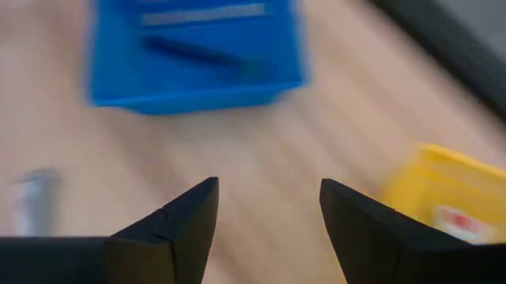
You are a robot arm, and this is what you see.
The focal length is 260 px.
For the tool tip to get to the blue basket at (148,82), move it 106 millimetres left, 25 millimetres up and 145 millimetres forward.
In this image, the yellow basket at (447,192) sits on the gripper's right.
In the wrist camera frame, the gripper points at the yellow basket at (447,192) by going down.
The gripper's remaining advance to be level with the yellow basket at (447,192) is 71 millimetres.
